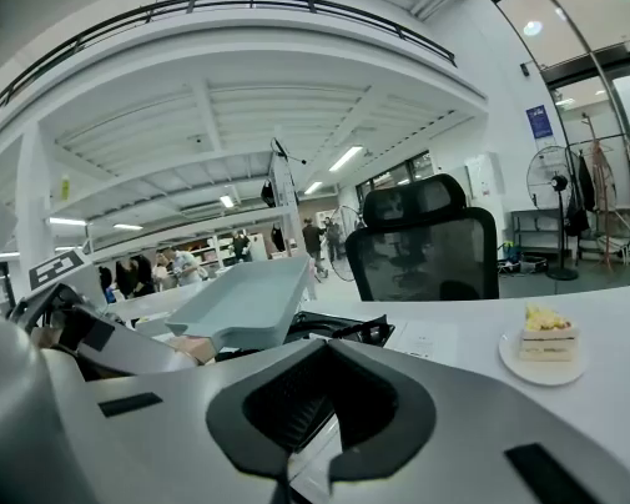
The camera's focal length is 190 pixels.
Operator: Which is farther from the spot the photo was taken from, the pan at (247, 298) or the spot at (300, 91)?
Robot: The spot at (300, 91)
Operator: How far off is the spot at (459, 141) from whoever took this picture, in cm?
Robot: 250.1cm
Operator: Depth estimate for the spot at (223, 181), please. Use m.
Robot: 1.523m
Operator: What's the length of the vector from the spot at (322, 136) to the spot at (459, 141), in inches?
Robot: 97.6in
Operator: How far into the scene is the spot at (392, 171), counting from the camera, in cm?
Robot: 410.6cm
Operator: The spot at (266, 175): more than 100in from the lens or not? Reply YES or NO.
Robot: NO
